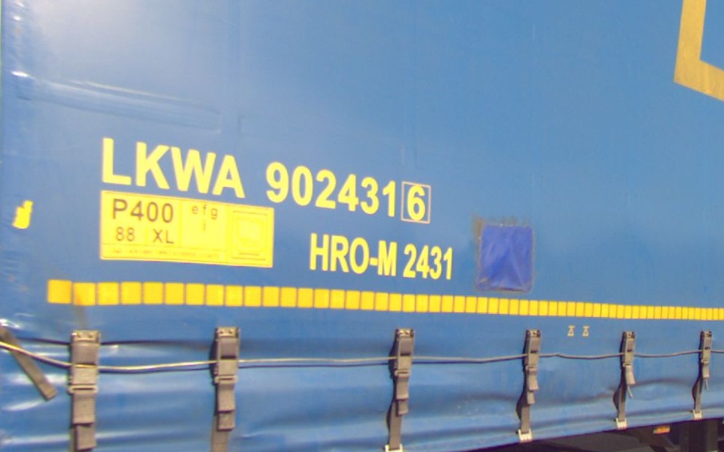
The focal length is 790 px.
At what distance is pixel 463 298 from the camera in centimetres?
281

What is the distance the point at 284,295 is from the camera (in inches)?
98.9

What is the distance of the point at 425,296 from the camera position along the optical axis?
2.48m

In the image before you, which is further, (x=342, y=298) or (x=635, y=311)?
(x=635, y=311)

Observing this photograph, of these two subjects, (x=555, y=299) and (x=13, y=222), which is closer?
(x=13, y=222)

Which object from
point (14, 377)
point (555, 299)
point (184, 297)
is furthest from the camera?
point (555, 299)

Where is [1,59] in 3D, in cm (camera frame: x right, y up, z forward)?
(-80, 35, 190)

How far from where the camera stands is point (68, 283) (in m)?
1.87

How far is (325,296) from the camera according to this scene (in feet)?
8.50

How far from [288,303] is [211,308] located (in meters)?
0.21

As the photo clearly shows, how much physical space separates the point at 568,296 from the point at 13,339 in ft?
5.96

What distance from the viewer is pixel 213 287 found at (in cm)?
222

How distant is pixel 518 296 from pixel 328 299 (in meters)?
0.75

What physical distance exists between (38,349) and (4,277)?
6.8 inches

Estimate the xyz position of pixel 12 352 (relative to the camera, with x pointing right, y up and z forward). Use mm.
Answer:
(-780, -280, 1826)

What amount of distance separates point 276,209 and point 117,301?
23.7 inches

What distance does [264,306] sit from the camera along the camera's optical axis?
2242 mm

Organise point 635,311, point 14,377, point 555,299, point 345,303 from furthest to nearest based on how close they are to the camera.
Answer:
1. point 635,311
2. point 555,299
3. point 345,303
4. point 14,377

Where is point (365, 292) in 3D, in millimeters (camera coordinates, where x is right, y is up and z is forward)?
(14, -200, 2400)

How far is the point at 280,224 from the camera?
2.41 meters

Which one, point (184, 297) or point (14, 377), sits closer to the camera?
point (14, 377)

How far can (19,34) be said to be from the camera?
1906 mm

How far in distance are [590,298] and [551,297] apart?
0.20m
